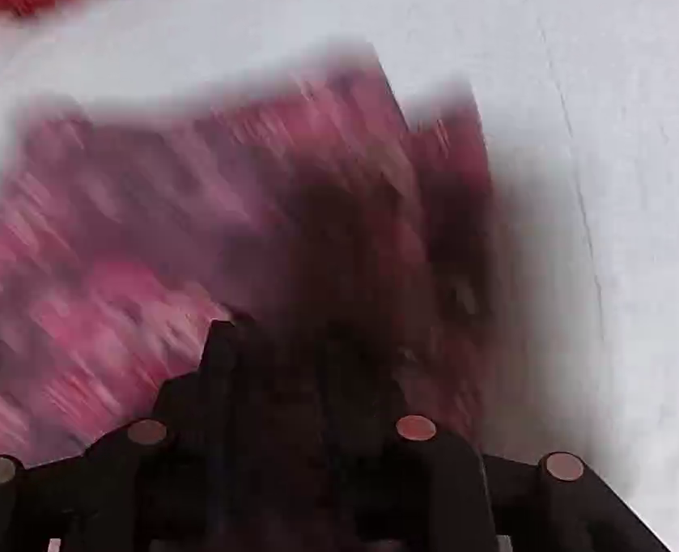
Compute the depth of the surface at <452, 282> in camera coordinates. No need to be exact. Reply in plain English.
That's 5 in.

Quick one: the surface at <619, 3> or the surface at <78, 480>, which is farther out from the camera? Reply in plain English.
The surface at <619, 3> lies farther out.

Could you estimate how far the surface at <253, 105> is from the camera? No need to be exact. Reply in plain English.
That's 6 in.

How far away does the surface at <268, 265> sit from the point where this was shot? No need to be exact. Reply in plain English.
The surface at <268, 265> sits about 5 in away.

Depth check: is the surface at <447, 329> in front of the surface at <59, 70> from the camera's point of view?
yes

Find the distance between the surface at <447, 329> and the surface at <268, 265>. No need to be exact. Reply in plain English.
2 in or so.

